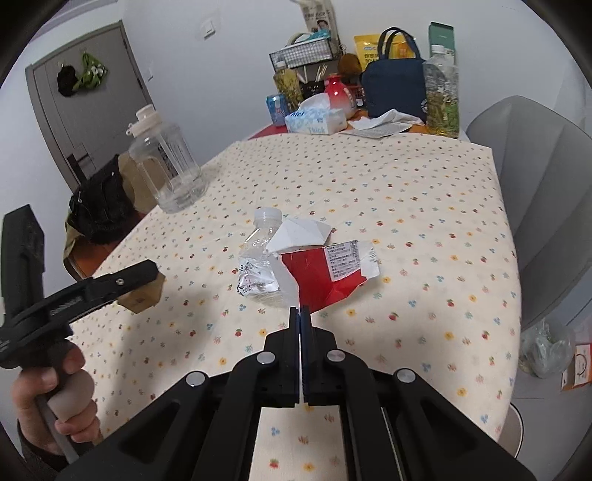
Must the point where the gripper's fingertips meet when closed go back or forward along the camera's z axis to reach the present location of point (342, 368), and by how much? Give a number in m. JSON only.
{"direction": "back", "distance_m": 0.058}

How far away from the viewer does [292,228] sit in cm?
22.9

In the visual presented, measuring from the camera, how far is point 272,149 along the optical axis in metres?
0.51

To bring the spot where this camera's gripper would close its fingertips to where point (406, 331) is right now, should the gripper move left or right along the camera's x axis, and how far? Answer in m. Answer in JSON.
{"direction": "right", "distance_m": 0.089}

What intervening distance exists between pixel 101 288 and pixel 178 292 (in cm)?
14.5

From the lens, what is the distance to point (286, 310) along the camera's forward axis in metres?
0.21

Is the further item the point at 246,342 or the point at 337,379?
the point at 246,342

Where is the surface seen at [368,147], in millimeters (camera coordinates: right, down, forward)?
(146, -216, 408)

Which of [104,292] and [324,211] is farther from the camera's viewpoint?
[324,211]

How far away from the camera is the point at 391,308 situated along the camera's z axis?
18.1 cm

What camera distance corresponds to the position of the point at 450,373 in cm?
12.7

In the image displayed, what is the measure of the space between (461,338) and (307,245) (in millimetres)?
169

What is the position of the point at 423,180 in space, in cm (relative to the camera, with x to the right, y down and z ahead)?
(19.3, -11.1, 29.3)

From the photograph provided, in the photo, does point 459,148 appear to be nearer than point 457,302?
No

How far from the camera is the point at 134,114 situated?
3.762 ft

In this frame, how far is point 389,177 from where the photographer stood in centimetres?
31.5

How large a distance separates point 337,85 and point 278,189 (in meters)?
0.43

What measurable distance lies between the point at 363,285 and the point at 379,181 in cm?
18.7

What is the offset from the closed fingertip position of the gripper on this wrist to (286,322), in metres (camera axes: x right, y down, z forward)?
(-0.009, 0.025, 0.070)

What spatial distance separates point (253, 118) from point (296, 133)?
69.9 centimetres

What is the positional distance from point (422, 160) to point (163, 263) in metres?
0.46

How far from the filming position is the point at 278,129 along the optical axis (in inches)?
25.88

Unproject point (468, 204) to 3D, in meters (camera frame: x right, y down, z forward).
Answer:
(0.235, -0.067, 0.239)

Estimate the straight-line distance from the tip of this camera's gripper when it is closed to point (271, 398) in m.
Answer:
0.07

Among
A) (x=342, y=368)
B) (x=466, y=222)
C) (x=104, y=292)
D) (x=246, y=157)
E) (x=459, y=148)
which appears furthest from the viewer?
(x=246, y=157)

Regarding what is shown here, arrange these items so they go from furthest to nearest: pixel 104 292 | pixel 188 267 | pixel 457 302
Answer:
pixel 188 267
pixel 457 302
pixel 104 292

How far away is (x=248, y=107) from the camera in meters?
1.01
